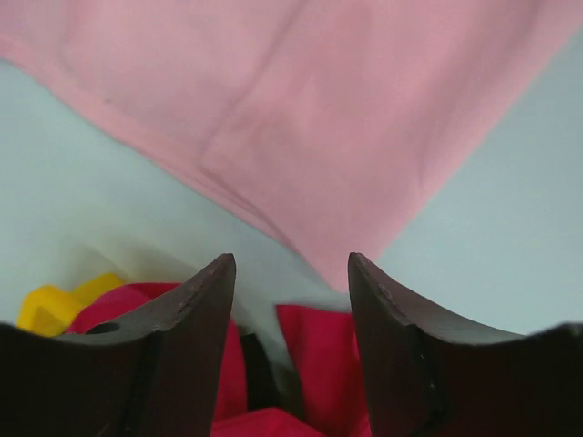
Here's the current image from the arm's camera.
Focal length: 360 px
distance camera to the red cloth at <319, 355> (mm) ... 236
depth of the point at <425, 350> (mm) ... 65
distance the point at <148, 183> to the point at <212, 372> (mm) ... 173
